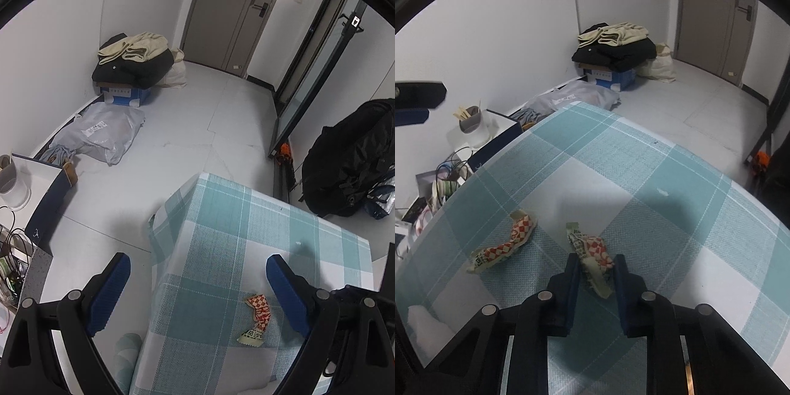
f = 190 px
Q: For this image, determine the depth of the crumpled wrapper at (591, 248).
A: roughly 0.121 m
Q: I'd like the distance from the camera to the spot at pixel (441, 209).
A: roughly 0.165 m
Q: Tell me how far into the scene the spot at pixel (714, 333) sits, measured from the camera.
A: roughly 0.045 m
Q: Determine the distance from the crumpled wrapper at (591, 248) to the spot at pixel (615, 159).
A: roughly 0.092 m
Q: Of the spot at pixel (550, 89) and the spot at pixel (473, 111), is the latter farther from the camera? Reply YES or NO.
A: NO
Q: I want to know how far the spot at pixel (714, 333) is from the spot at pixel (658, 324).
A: roughly 0.024 m
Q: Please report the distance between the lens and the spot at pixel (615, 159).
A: roughly 0.176 m
